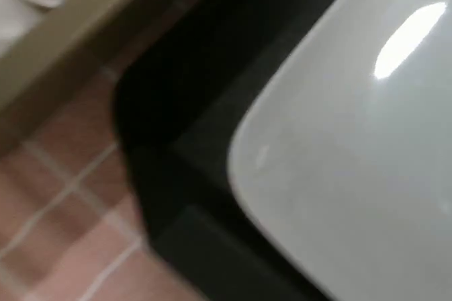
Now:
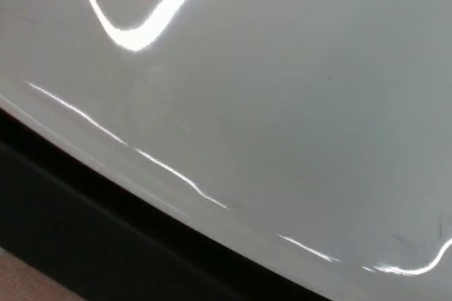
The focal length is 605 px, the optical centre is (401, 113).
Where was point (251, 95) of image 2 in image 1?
out of view
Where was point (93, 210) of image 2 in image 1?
out of view
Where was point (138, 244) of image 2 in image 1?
out of view
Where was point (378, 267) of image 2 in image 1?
out of view
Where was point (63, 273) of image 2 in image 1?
out of view
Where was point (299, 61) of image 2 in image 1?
out of view
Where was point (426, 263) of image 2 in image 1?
out of view
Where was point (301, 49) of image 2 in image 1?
out of view
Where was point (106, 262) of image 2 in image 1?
out of view
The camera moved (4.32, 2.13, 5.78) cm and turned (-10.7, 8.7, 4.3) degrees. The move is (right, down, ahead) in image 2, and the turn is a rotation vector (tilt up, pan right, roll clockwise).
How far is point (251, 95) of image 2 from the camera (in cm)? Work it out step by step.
Same point in image 1: out of view, so can't triangulate
Estimated depth ≈ 21.6 cm
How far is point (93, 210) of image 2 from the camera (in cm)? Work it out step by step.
Same point in image 1: out of view, so can't triangulate
Estimated depth ≈ 19.1 cm
